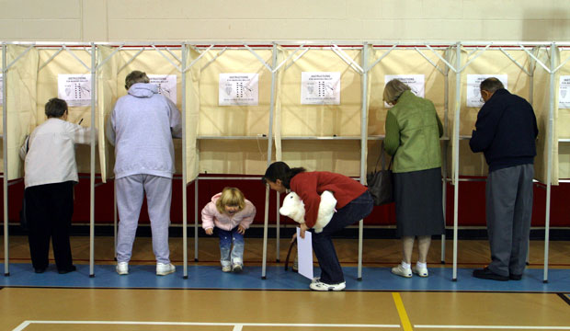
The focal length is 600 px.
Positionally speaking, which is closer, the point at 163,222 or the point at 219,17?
the point at 163,222

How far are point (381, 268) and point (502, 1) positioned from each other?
3.02 meters

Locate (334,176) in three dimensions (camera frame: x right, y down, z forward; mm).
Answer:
(346, 74, 4191)

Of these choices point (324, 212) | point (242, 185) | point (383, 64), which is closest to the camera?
point (324, 212)

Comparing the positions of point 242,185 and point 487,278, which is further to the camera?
point 242,185

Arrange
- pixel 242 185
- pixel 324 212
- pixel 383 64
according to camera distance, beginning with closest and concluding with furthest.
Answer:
pixel 324 212 → pixel 383 64 → pixel 242 185

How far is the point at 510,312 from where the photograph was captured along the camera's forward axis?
3.73m

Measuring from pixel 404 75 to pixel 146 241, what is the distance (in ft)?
9.56

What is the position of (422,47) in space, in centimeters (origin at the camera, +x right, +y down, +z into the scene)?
(122, -104, 528)

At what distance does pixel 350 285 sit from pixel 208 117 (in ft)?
5.87

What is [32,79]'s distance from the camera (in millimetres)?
4898

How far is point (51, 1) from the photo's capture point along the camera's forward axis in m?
6.01

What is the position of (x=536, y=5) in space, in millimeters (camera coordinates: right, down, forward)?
(2483, -1584, 5891)

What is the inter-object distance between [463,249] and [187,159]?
106 inches

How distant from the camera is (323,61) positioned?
4832 mm

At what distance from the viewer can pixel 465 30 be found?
5.94 meters

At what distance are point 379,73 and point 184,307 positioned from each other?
2.42 meters

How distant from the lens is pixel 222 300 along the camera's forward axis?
3965 mm

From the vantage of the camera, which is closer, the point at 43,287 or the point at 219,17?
the point at 43,287

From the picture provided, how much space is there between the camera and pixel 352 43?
489cm

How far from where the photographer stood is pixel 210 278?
450 cm

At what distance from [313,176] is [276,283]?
34.6 inches

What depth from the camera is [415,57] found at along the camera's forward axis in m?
4.86
